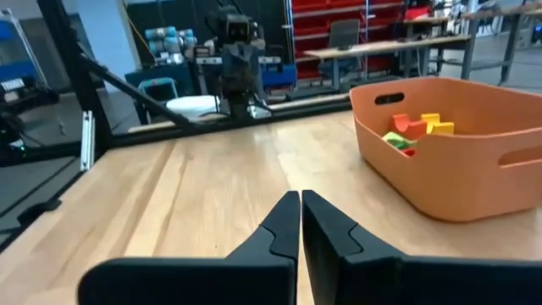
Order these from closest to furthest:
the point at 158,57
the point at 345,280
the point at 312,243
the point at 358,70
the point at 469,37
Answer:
the point at 345,280 < the point at 312,243 < the point at 158,57 < the point at 469,37 < the point at 358,70

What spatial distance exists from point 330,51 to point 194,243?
334.2cm

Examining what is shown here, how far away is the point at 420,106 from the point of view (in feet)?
1.684

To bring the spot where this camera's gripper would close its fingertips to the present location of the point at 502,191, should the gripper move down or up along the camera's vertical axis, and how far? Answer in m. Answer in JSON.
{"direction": "down", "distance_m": 0.022}

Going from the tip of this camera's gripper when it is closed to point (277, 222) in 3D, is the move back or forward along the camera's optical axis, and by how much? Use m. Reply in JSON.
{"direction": "back", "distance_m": 0.033}

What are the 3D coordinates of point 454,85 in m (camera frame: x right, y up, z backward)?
(0.312, 0.117, -0.469)

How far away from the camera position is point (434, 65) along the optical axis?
12.409 ft

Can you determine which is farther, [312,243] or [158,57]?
[158,57]

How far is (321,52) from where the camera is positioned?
10.977 ft

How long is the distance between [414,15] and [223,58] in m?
4.095

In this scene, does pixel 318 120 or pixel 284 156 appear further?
pixel 318 120

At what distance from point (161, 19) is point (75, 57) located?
4.164 m

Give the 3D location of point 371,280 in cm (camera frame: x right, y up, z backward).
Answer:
(1.6, -2.0, -4.4)

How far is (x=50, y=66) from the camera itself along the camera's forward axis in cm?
439.1

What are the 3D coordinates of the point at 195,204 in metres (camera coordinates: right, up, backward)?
(-0.124, -0.080, -0.435)

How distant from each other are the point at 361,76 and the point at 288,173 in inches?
144.14

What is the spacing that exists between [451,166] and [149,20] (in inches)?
191.56

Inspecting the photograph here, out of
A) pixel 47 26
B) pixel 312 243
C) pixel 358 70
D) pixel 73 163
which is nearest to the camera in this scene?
pixel 312 243

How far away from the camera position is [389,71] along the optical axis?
4.217 metres

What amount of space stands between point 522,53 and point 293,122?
5.998 m

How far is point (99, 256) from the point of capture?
1.147 feet

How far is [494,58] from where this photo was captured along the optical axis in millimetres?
3495

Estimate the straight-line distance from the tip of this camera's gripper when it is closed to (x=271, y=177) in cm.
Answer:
37.7

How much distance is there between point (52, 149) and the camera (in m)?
0.727

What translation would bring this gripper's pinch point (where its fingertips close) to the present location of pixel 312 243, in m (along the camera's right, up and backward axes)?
(0.001, -0.008, 0.028)

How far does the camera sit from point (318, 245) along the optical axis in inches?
2.95
